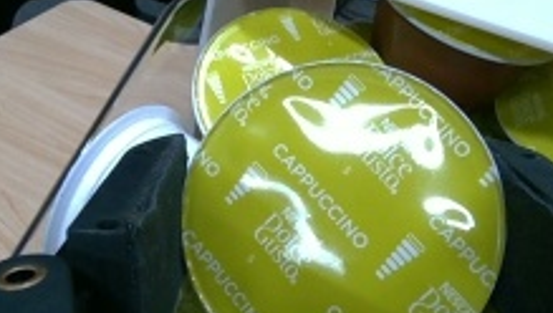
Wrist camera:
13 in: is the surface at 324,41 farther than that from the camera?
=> no
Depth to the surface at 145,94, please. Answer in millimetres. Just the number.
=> 120
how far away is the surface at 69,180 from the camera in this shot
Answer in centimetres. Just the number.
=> 9.6
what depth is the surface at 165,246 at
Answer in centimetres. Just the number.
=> 8.1
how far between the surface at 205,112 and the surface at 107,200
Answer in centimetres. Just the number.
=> 4.5
